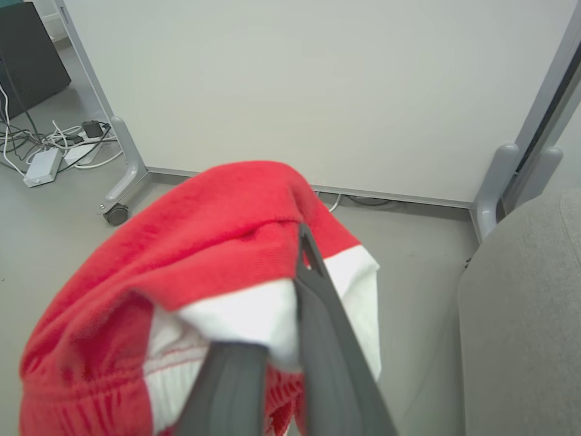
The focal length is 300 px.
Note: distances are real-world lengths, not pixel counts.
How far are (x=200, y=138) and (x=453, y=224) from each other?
70.0 cm

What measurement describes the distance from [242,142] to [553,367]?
0.695 metres

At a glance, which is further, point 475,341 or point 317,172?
point 317,172

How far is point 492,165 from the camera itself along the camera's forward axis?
62.3cm

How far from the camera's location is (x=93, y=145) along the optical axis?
3.813 feet

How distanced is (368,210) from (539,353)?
57.9cm

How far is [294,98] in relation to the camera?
63.5cm

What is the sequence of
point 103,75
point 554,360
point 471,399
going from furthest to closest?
point 103,75, point 471,399, point 554,360

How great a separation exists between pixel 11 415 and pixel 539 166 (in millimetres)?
1120

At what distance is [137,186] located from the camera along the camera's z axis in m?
0.930

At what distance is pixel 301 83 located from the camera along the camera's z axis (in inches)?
23.94

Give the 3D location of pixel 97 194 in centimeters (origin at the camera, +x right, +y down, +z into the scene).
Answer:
(-63.9, -7.7, 95.5)

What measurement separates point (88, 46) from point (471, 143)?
0.893 meters

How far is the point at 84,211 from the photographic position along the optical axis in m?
0.900

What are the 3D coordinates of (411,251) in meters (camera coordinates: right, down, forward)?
(0.289, 0.081, 0.712)

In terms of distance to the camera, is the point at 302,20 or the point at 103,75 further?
the point at 103,75

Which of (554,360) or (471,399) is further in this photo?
(471,399)

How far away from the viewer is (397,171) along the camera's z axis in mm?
694

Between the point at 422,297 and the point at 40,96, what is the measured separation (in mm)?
2143

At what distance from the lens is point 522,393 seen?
0.866 ft

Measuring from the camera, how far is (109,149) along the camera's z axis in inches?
45.81

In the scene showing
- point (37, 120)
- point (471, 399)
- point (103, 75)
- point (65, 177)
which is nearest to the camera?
point (471, 399)

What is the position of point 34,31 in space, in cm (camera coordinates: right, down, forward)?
(-140.0, -101.9, 151.4)
